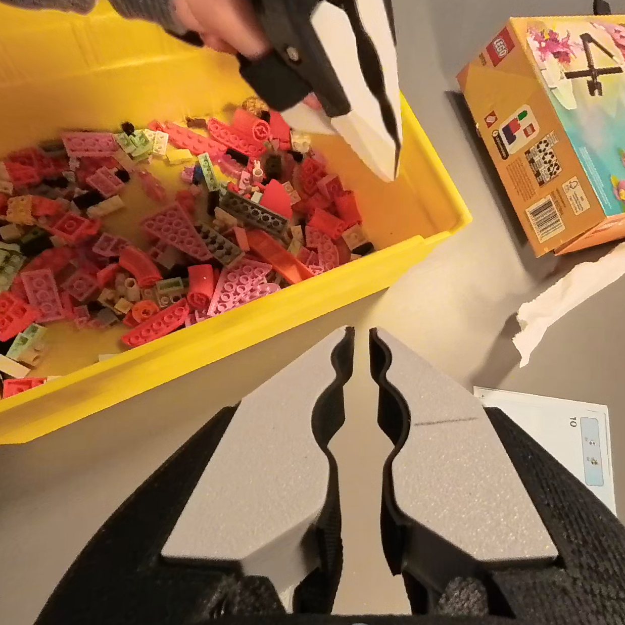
**What distance is the point at <324, 159> from the camera at in centimetres? Digits only.**
34.9

**Answer this for the image: the point at <107, 455> closer to the camera than the point at <486, 303>? (Y/N)**
Y

**Of the point at <293, 410> and the point at <592, 159>, which is a longer way from the camera?**
point at <592, 159>

**How far does the camera sit from the point at <442, 475> in centimetres? Digits only.**
7.2

